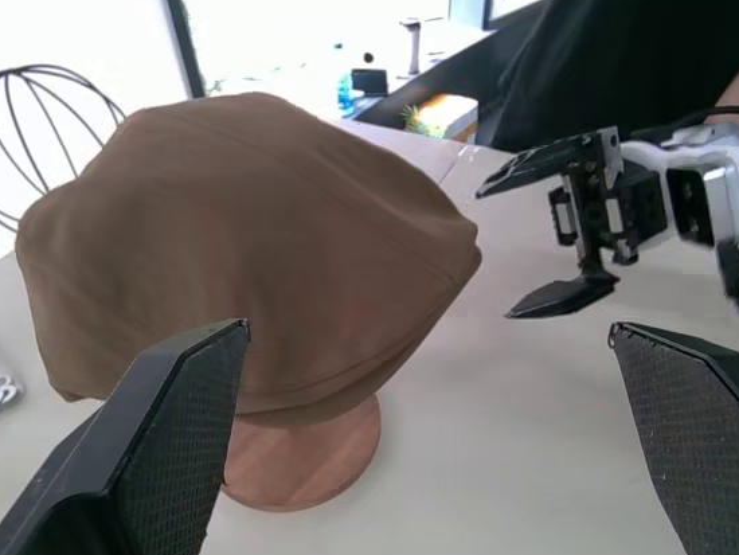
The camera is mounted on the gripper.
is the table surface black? no, the table is a pale, whitish color.
Estimate the distance between the camera and the spot at pixel 101,367. 10.1 inches
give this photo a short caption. robot grippers around a tabletop stand
From the camera's point of view, which is nearer: the spot at pixel 96,49 or the spot at pixel 184,243? the spot at pixel 184,243
Depth estimate for the cap seen at 242,241, please. 9.5 inches
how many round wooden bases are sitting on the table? there's one round wooden base.
